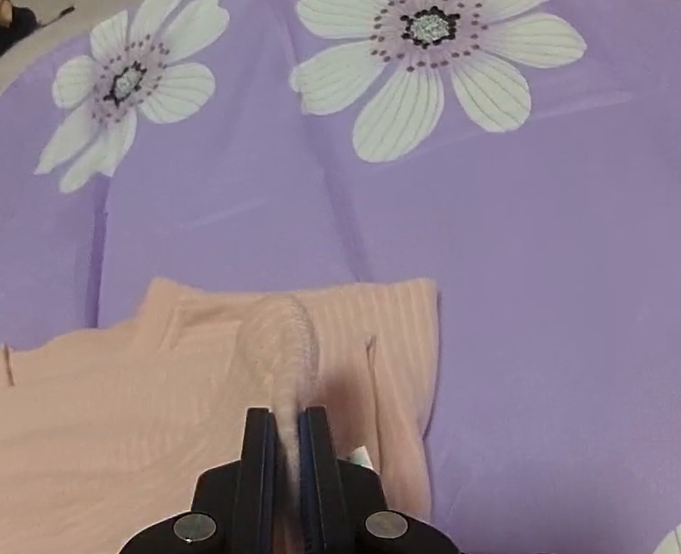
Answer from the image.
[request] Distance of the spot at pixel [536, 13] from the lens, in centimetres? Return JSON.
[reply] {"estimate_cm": 36.5}
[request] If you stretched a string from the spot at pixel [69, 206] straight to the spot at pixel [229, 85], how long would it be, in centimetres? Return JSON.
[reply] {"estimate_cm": 16.5}
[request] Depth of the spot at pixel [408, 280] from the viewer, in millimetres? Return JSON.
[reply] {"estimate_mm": 239}
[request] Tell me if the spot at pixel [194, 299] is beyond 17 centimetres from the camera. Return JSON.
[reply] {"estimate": true}
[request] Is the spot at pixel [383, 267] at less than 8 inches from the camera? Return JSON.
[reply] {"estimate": false}
